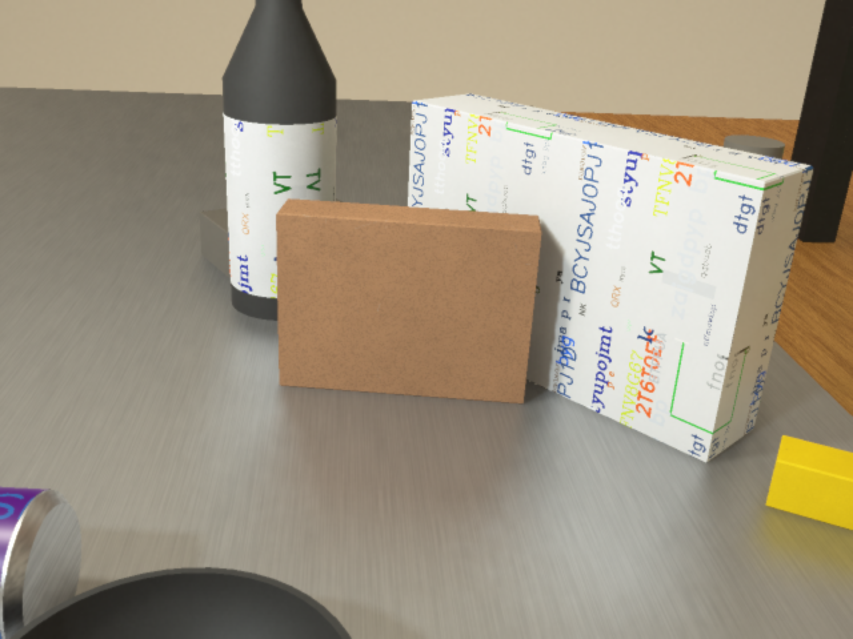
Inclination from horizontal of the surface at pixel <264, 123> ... 89 deg
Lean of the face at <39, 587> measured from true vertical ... 0 deg
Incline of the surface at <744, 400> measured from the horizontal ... 90 deg
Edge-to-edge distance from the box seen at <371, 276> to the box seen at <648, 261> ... 0.3cm
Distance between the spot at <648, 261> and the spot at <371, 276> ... 13.2cm
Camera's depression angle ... 24 deg
